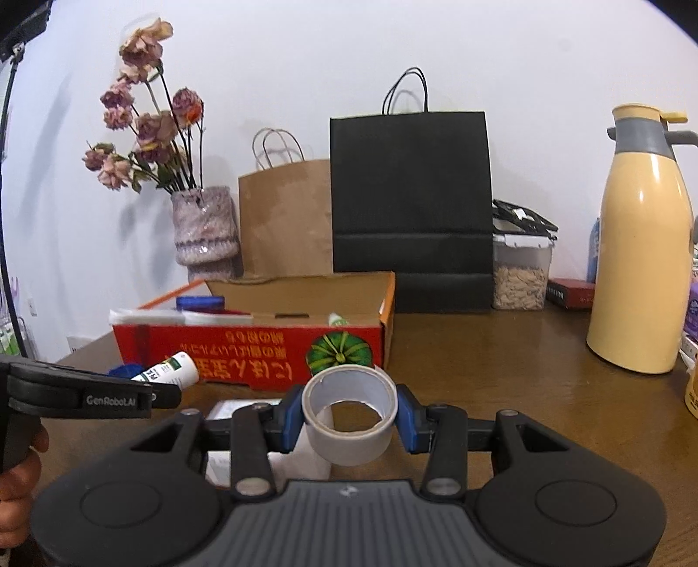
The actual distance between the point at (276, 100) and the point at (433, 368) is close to 59.4 centimetres.
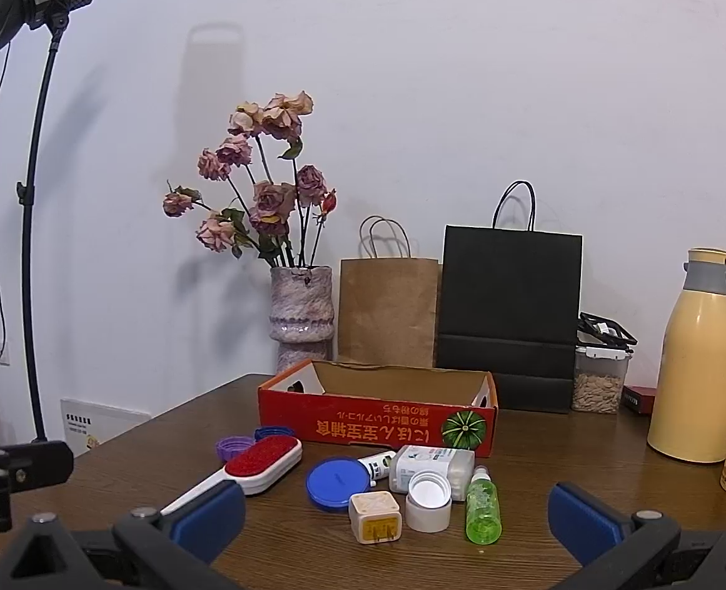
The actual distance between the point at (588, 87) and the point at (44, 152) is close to 158.1 centimetres.
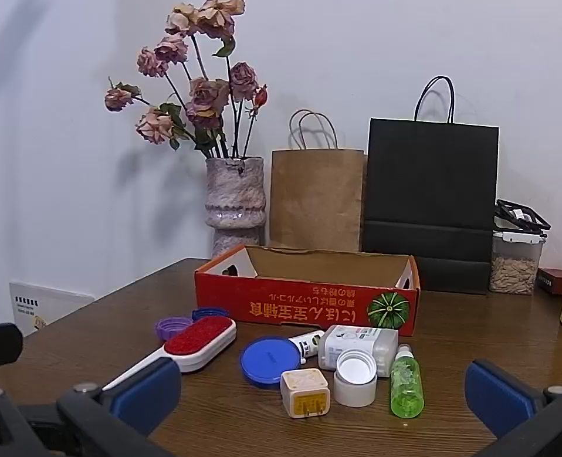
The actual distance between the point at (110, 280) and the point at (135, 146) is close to 38.4 centimetres.
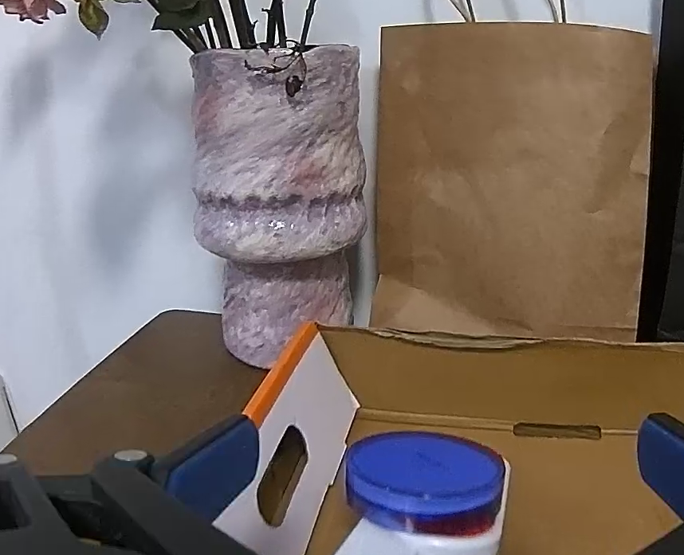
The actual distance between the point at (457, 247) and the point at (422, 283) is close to 4.3 centimetres.
